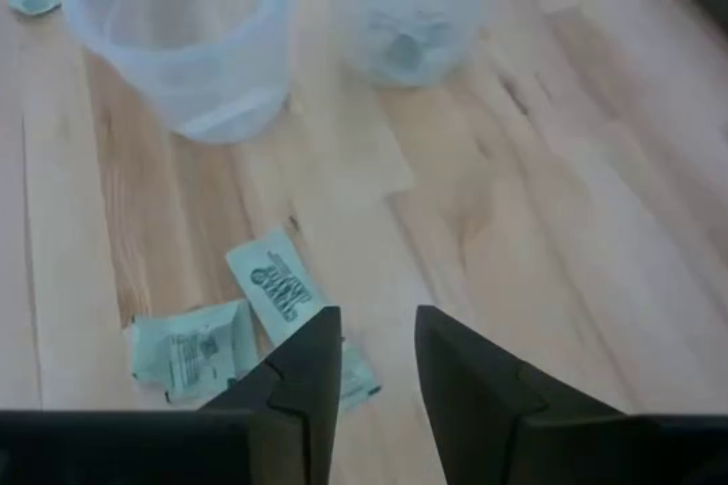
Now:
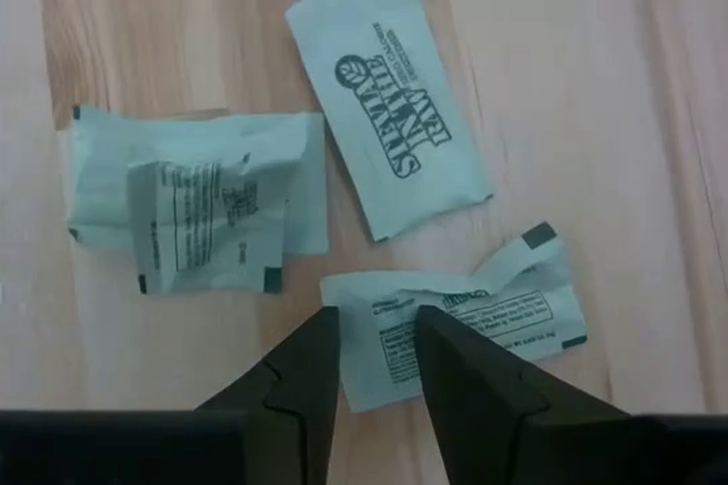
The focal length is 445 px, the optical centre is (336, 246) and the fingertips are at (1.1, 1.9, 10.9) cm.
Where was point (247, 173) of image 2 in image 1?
[209, 331]
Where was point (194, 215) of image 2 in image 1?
[188, 356]
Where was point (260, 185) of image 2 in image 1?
[216, 337]
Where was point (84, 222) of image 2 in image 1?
[138, 369]
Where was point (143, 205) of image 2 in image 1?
[164, 355]
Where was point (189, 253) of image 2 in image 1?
[188, 376]
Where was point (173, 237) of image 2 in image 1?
[180, 368]
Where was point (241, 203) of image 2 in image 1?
[209, 346]
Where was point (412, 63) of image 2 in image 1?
[288, 266]
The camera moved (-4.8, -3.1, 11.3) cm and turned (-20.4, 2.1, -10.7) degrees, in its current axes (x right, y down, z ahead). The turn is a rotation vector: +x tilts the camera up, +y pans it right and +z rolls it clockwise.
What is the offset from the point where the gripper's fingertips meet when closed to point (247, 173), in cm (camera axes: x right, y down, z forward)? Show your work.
In image 1: (209, 331)
Lens distortion: small
With the camera's turn undone = (209, 331) rotated by (20.4, -2.1, 10.7) degrees = (192, 145)
Shift in x = 192 - 247 = -55 px
Pixels from centre = 192 - 336 = -144 px
Depth = (focal length × move right - pixels from centre × move ahead) / shift = (445 × (-4.8) - (-144) × 11.3) / (-55) = (-2136 - (-1627.2)) / (-55) = -508.8 / (-55) = 9.3 cm
Right of the camera = (x - centre x) × depth / focal length = (247 - 336) × 9.3 / 445 = -1.9 cm
Down from the camera = (y - centre y) × depth / focal length = (173 - 246) × 9.3 / 445 = -1.5 cm
Offset = (right, down, depth) - fingertips = (-1.9, -1.5, 9.3) - (1.1, 1.9, 10.9) = (-3.0, -3.4, -1.6) cm
Would closing now pinch that exact spot? no
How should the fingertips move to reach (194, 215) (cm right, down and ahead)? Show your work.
In image 1: (188, 356)
Lens distortion: small
With the camera's turn undone = (188, 356) rotated by (20.4, -2.1, 10.7) degrees = (168, 166)
Shift in y = 166 - 215 = -49 px
Pixels from centre = 166 - 246 = -80 px
Depth = (focal length × move down - pixels from centre × move ahead) / shift = (445 × (-3.1) - (-80) × 11.3) / (-49) = (-1379.5 - (-904)) / (-49) = -475.5 / (-49) = 9.7 cm
Right of the camera = (x - centre x) × depth / focal length = (194 - 336) × 9.7 / 445 = -3.1 cm
Down from the camera = (y - centre y) × depth / focal length = (215 - 246) × 9.7 / 445 = -0.7 cm
Offset = (right, down, depth) - fingertips = (-3.1, -0.7, 9.7) - (1.1, 1.9, 10.9) = (-4.2, -2.6, -1.2) cm
Would closing now pinch that exact spot? no
